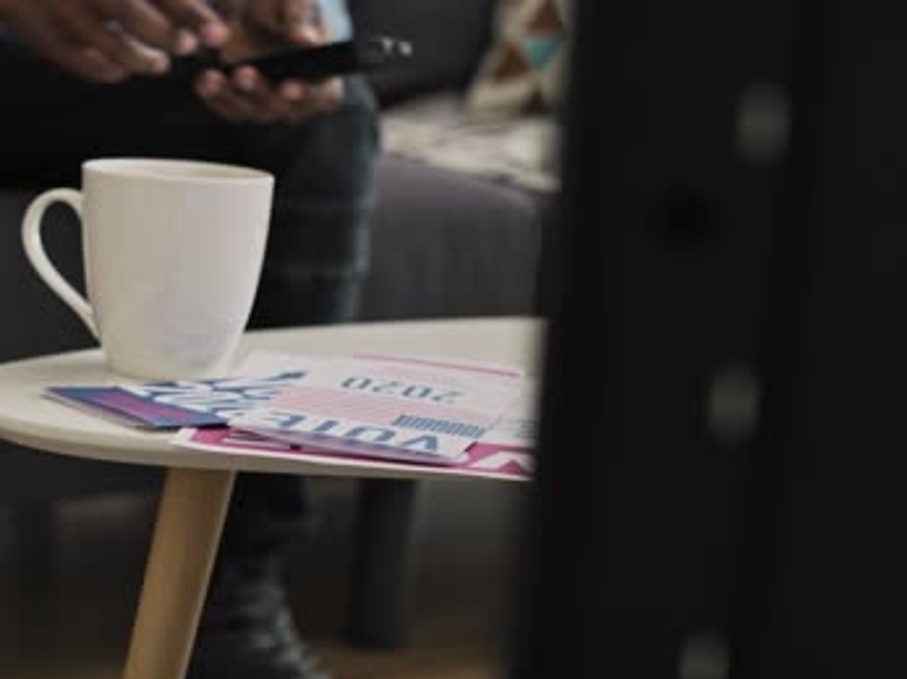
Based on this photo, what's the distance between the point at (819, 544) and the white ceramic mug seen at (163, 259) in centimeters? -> A string stretched from the point at (819, 544) to the white ceramic mug seen at (163, 259) would measure 71.5 centimeters.
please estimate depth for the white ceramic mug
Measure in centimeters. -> The camera sees the white ceramic mug at a depth of 135.6 centimeters.
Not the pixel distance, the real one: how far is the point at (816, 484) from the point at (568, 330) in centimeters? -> The vector from the point at (816, 484) to the point at (568, 330) has a length of 7.1 centimeters.
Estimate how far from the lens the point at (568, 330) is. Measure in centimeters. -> The image puts the point at (568, 330) at a depth of 66.9 centimeters.
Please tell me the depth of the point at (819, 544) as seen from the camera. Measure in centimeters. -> Seen from the camera, the point at (819, 544) lies at a depth of 67.4 centimeters.
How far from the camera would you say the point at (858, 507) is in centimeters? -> From where the picture was taken, the point at (858, 507) is about 67.4 centimeters away.
